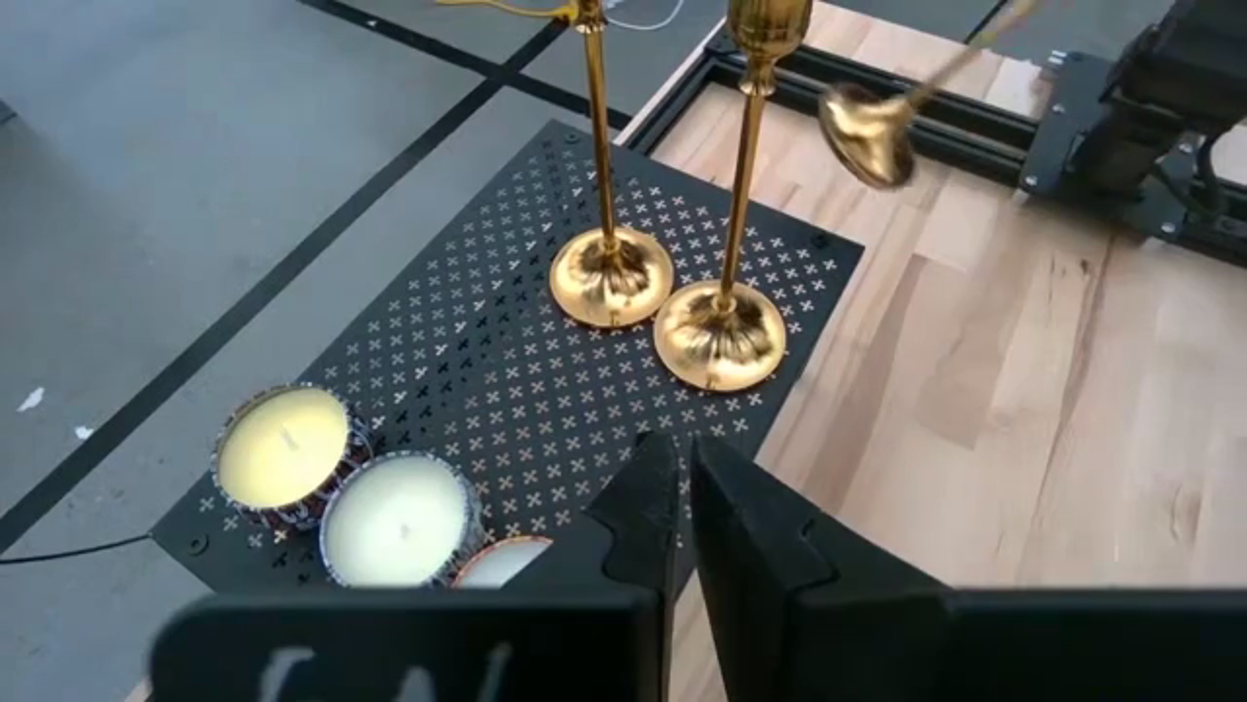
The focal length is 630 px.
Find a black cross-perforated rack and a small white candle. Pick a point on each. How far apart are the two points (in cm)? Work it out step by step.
Black cross-perforated rack: at (503, 389), depth ≈ 31.7 cm
Small white candle: at (396, 517), depth ≈ 24.9 cm
Difference in the image plane ≈ 5.6 cm
Depth difference = 31.7 − 24.9 = 6.8 cm
Total distance = √(difference in the image plane² + depth difference²) = √(5.6² + 6.8²) = 8.8 cm
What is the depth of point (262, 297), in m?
1.54
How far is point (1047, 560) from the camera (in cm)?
40.0
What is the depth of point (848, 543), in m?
0.07
